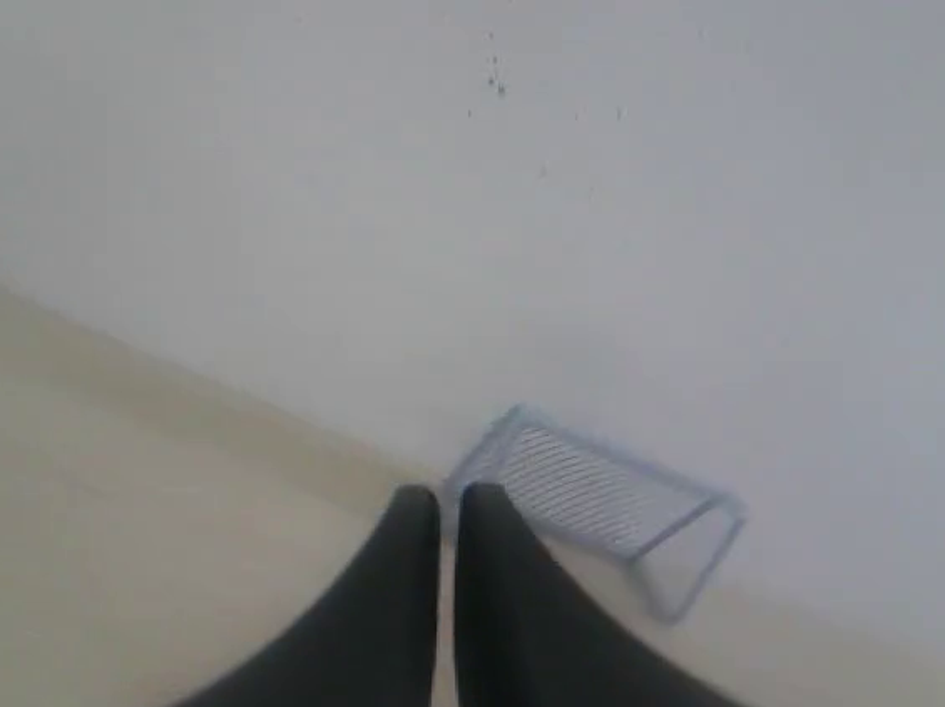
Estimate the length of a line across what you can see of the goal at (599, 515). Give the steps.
Real size ≈ 22.9 cm
Opposite edges: (463, 456), (715, 566)
Apparent size = sqrt((715 - 463)^2 + (566 - 456)^2) = 275 px
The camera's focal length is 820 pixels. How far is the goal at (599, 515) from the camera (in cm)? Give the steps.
Distance from the camera = focal length * real size / apparent size = 820 * 22.9 / 275 = 68.3 cm
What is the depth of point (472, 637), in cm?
9.8
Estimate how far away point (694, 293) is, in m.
0.693
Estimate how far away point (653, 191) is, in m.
0.658
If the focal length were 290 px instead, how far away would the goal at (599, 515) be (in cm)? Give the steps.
Distance from the camera = focal length * real size / apparent size = 290 * 22.9 / 275 = 24.1 cm
